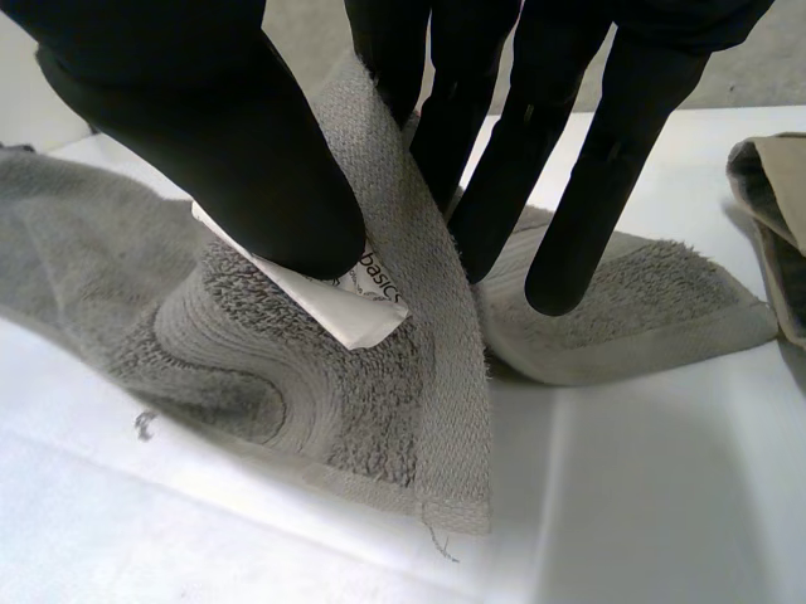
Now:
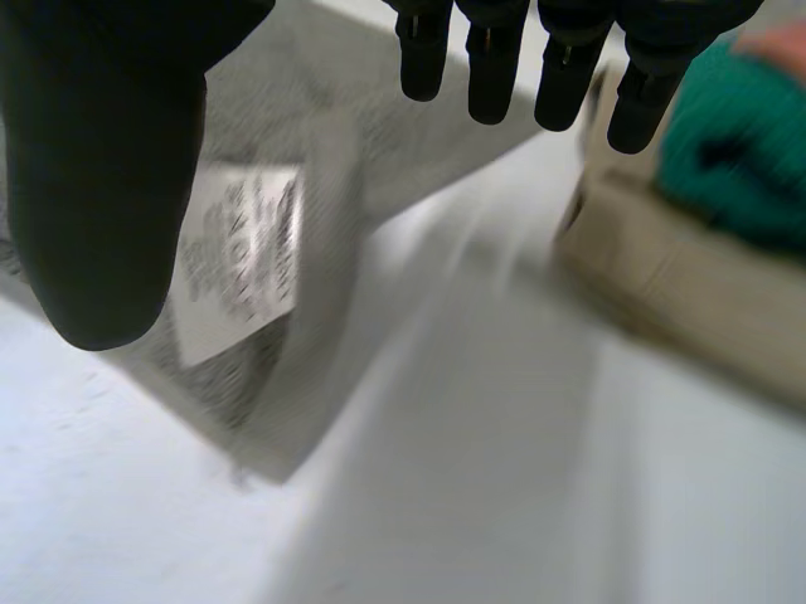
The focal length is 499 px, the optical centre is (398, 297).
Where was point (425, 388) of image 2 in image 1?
[728, 538]
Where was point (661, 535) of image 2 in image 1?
out of view
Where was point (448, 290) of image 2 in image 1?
[688, 407]
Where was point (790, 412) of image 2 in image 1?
out of view
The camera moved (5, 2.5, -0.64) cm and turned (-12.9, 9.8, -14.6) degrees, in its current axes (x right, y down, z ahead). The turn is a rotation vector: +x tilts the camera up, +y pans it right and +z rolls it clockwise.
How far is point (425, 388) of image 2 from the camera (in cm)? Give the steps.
Same point in image 1: (728, 538)
Lens distortion: small
Corrected for the turn = (728, 538) rotated by (12.9, -9.8, 14.6) degrees = (551, 451)
Parallax in x = 551 - 425 = 126 px
Pixels from centre = 551 - 398 = 153 px
Depth = (focal length * move right - pixels from centre * move ahead) / parallax = (499 * 5 - 153 * (-0.64)) / 126 = (2495 - (-97.92)) / 126 = 2592.92 / 126 = 20.6 cm
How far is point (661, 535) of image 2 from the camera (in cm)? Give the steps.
Same point in image 1: out of view, so can't triangulate
Estimated depth ≈ 17.8 cm
